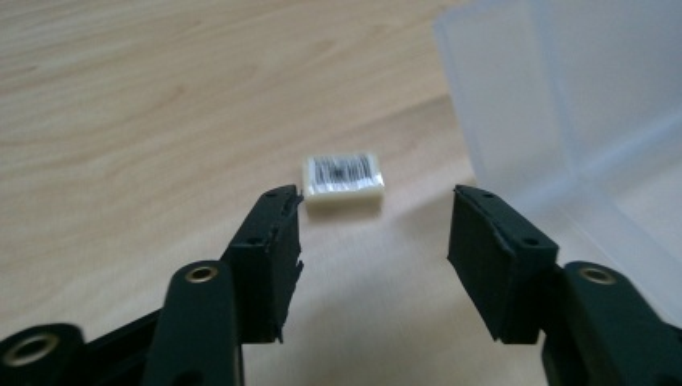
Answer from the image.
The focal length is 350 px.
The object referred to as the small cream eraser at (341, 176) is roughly 3 cm long.
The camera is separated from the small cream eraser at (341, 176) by 15 cm.
